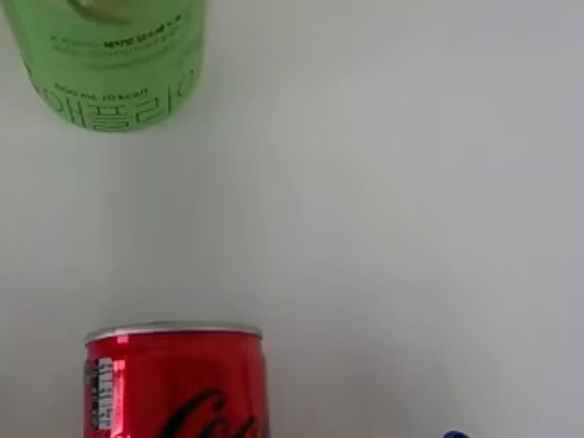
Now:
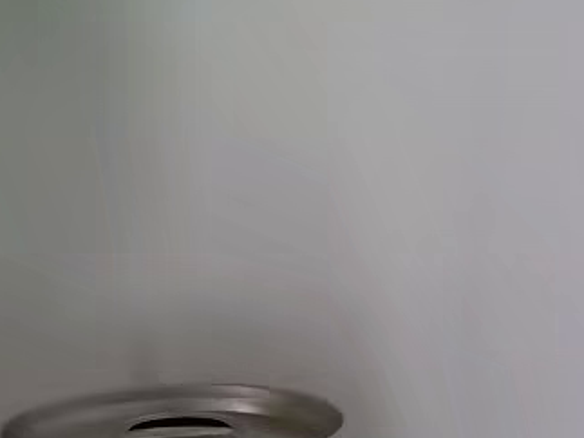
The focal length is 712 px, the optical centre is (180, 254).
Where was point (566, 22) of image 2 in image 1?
[466, 139]
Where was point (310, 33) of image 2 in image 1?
[293, 156]
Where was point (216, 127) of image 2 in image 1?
[236, 212]
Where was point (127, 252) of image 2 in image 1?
[183, 284]
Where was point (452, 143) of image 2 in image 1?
[389, 217]
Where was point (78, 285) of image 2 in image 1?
[155, 303]
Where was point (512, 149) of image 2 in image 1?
[432, 219]
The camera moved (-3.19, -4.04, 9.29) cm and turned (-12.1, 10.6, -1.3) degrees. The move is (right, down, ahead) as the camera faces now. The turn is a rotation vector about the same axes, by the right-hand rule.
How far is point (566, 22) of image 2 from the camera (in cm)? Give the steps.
Same point in image 1: (466, 139)
Lens distortion: small
Corrected for the turn = (466, 139) rotated by (12.1, -10.6, 1.3) degrees = (337, -7)
Parallax in x = 337 - 566 = -229 px
Pixels from centre = 337 - 180 = 157 px
Depth = (focal length × move right - pixels from centre × move ahead) / parallax = (712 × (-3.19) - 157 × 9.29) / (-229) = (-2271.28 - 1458.53) / (-229) = -3729.81 / (-229) = 16.3 cm
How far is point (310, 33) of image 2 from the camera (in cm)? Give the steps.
Same point in image 1: (293, 156)
Lens distortion: small
Corrected for the turn = (293, 156) rotated by (12.1, -10.6, 1.3) degrees = (166, -1)
Parallax in x = 166 - 310 = -144 px
Pixels from centre = 166 - 180 = -14 px
Depth = (focal length × move right - pixels from centre × move ahead) / parallax = (712 × (-3.19) - (-14) × 9.29) / (-144) = (-2271.28 - (-130.06)) / (-144) = -2141.22 / (-144) = 14.9 cm
